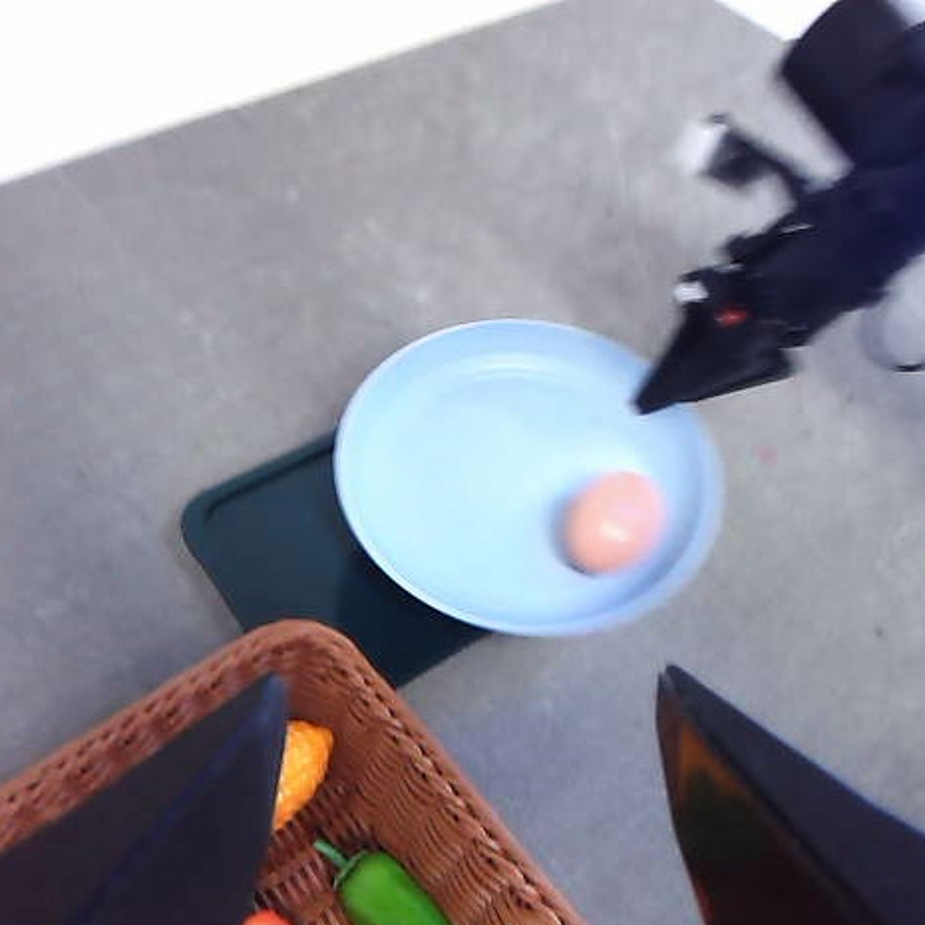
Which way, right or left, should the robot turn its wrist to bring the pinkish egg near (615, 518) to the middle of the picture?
Right
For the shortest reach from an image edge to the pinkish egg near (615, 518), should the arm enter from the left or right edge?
Right
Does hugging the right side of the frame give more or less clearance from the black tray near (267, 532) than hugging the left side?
More
